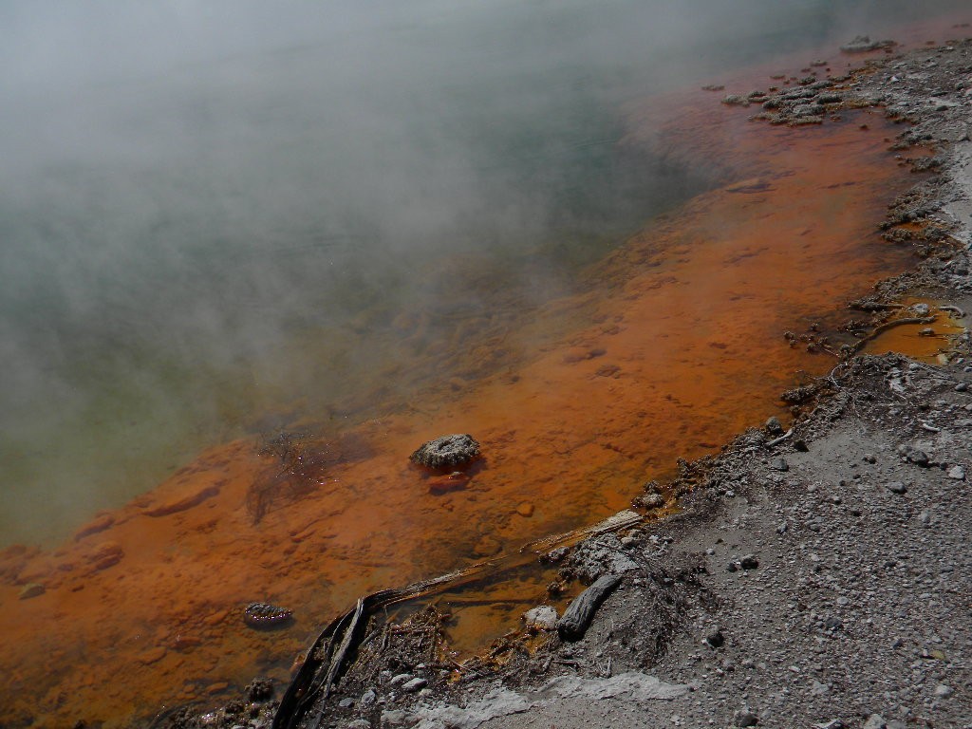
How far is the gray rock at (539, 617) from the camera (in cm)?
441.4
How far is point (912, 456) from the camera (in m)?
4.625
